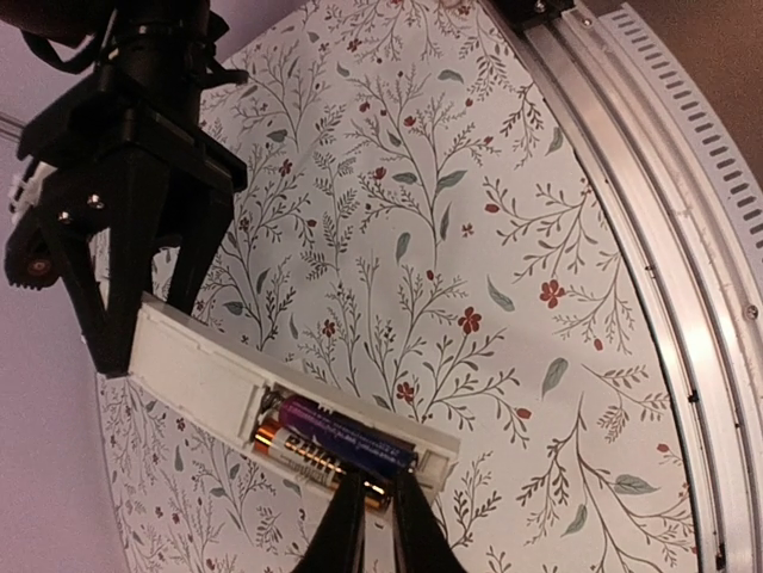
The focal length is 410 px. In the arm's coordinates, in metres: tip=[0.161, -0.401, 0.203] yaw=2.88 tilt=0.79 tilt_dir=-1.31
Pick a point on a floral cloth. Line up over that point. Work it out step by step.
Floral cloth: at (420, 247)
Where the gripper would land: (394, 483)
Error right in the image ≈ -0.063 m (measured in the arm's xy plane; from this camera angle, the point appears right of the landing spot)
Error up in the image ≈ 0.129 m
Image right, in the arm's axes = (cos(yaw), sin(yaw)) = (cos(2.88), sin(2.88)) = (-0.966, 0.259)
Image up, in the arm's axes = (-sin(yaw), cos(yaw)) = (-0.259, -0.966)
Move = error right * image right + error up * image up = -0.063 * (-0.966, 0.259) + 0.129 * (-0.259, -0.966) = (0.027, -0.141) m
Target = tip + move = (0.161, -0.401) + (0.027, -0.141) = (0.188, -0.542) m
Length of the move = sqrt(0.027^2 + (-0.141)^2) = 0.144 m
Lined up before the move (within 0.02 m)? 0.144 >= 0.02, so no
